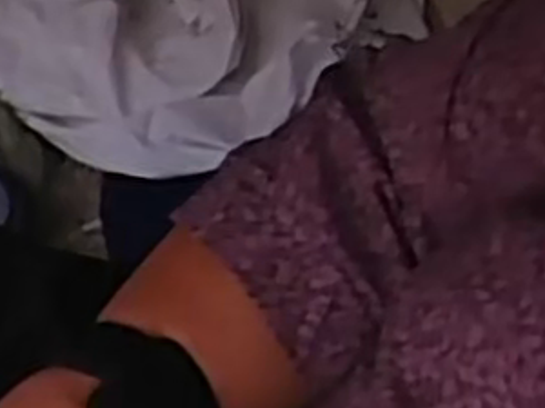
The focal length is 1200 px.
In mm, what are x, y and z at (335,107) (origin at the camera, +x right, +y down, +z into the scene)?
(20, -31, 388)

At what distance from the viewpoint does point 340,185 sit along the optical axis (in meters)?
0.385

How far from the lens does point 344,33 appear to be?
41.76 inches

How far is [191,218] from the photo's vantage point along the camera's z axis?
0.386 meters

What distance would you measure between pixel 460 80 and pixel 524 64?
0.030 metres

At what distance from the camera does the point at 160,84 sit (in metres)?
1.118

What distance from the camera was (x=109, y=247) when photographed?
1.134 meters

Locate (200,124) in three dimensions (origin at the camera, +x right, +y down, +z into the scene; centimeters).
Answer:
(-6.6, -7.3, 110.1)

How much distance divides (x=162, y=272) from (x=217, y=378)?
0.036 meters

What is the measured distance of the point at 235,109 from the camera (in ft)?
3.614

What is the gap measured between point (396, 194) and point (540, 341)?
11.4 cm

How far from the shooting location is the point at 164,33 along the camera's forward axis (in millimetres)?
1181

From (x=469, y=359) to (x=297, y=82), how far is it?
786 millimetres

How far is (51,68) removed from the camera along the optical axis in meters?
1.132

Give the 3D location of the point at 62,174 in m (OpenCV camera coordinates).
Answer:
(-0.200, -0.027, 1.135)

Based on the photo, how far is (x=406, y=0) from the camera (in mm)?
1086
